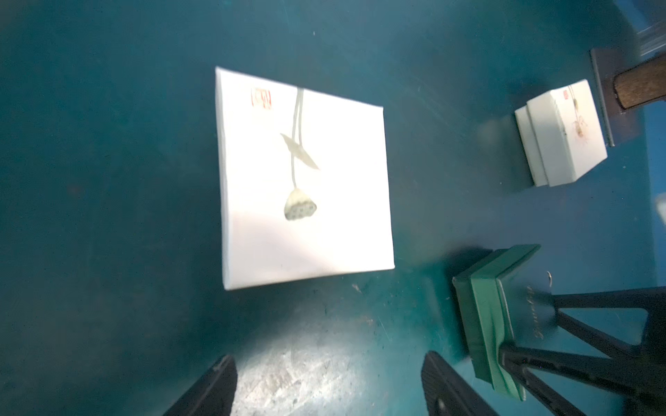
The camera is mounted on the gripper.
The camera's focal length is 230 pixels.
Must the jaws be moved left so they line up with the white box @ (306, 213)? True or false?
True.
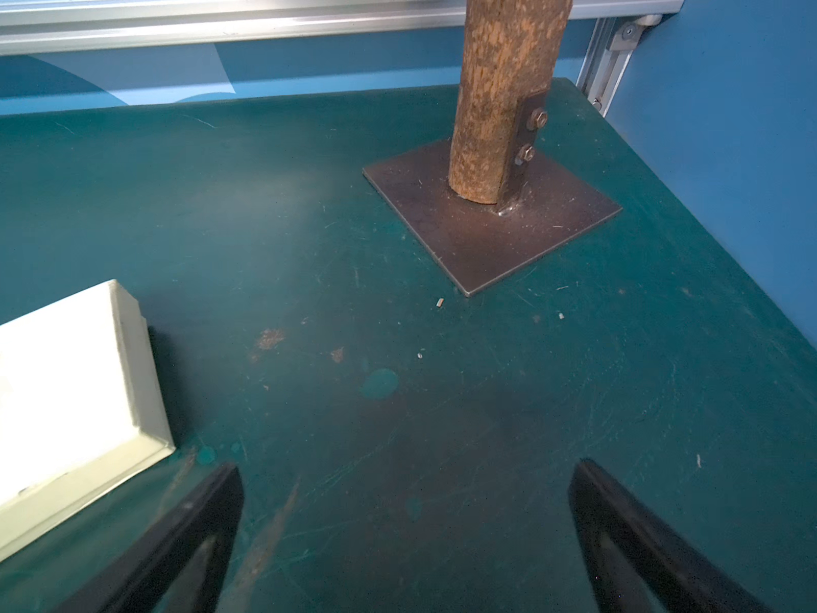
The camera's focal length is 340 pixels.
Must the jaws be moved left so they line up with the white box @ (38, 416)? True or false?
True.
